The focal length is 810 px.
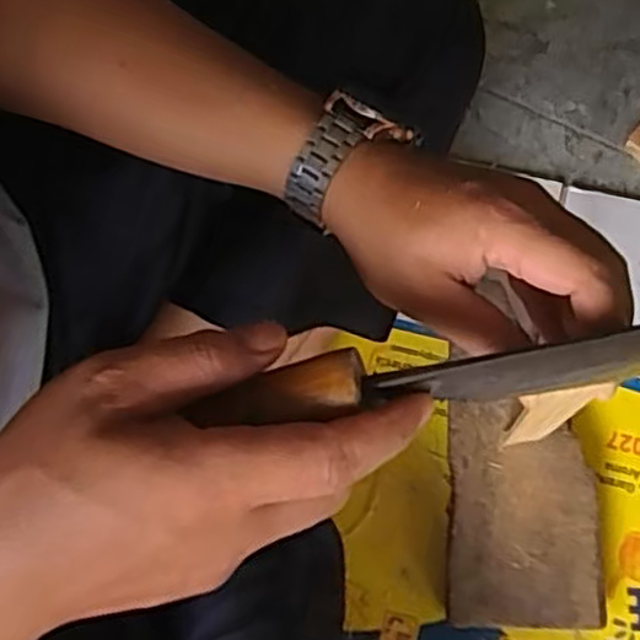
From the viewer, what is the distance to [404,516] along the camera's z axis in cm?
62.3

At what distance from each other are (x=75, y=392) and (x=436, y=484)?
1.273 ft

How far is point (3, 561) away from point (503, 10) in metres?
0.613

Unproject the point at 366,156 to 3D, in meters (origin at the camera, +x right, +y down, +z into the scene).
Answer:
(0.021, -0.073, 0.353)

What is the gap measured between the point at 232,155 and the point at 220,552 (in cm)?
17.8

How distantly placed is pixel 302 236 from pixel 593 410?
283mm

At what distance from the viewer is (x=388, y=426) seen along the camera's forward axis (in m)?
0.291

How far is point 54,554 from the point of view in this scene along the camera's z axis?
0.281 metres

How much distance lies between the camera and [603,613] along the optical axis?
1.867 feet

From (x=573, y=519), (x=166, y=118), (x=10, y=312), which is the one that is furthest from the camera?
(x=573, y=519)

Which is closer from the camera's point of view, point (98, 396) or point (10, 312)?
point (98, 396)

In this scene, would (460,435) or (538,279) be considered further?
(460,435)

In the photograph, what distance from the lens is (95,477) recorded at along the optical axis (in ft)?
0.902

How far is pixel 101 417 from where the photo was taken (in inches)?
11.17

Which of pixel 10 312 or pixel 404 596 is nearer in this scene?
pixel 10 312

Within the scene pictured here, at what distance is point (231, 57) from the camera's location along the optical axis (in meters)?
0.388

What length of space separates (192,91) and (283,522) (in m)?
0.196

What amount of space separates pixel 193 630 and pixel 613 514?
0.308 metres

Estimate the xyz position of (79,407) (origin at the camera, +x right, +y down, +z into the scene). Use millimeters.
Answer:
(-78, 26, 286)

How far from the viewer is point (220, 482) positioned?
0.277m

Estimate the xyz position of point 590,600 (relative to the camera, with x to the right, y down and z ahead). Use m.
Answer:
(0.186, 0.187, 0.568)

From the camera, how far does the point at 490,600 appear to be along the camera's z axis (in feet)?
1.887

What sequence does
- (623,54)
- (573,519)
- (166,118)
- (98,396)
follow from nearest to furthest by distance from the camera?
(98,396)
(166,118)
(573,519)
(623,54)
